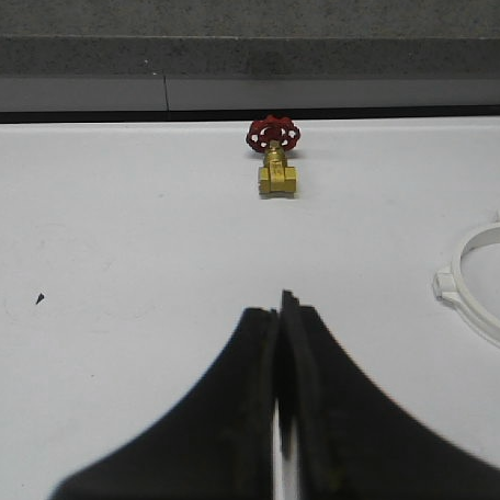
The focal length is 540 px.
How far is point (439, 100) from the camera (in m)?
0.590
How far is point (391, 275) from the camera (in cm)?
43.3
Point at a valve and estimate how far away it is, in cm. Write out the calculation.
Position in the image: (272, 136)
Edge pixels: (273, 115), (273, 192)
Apparent span = 192 - 115 = 77 px
Real span ~ 7.4 cm
Distance = focal length * real span / apparent span = 540 * 7.4 / 77 = 51.9 cm
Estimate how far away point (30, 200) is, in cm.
48.3
